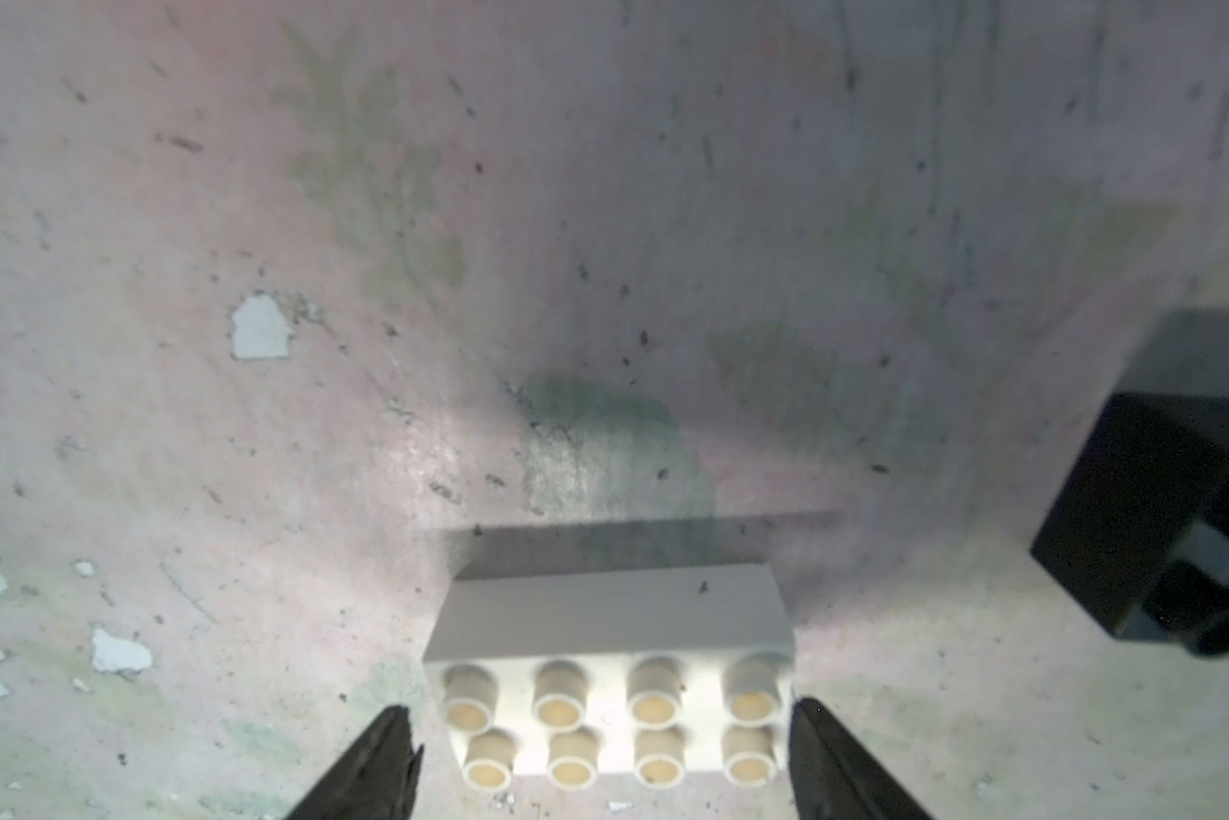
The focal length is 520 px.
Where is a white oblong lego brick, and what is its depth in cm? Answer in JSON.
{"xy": [611, 670], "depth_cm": 8.8}
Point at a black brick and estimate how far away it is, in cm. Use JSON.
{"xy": [1182, 494], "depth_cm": 7.3}
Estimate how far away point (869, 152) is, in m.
0.070
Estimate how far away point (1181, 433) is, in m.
0.074
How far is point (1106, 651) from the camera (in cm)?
10.6
